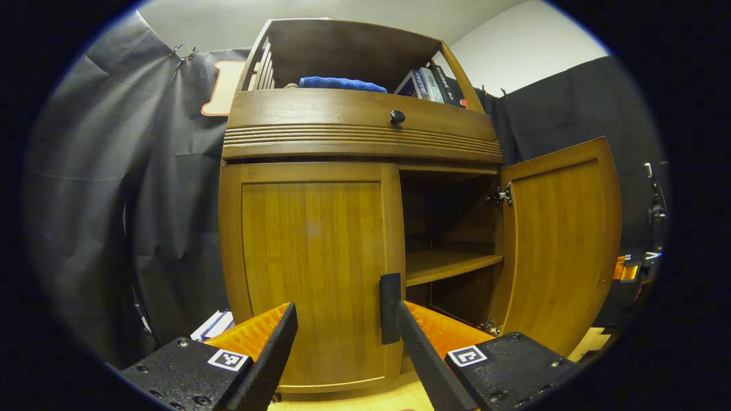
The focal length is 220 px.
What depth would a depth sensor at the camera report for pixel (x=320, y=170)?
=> Approximately 29 cm.
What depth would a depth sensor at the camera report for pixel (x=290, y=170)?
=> Approximately 28 cm.
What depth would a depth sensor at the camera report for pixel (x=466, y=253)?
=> Approximately 48 cm.
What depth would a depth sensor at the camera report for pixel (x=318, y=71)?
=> Approximately 62 cm.
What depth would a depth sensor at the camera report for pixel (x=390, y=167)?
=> Approximately 32 cm.
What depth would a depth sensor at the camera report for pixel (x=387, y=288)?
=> Approximately 27 cm.
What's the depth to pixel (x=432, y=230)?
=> Approximately 67 cm.
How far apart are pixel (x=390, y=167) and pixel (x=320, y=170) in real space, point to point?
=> Approximately 11 cm.
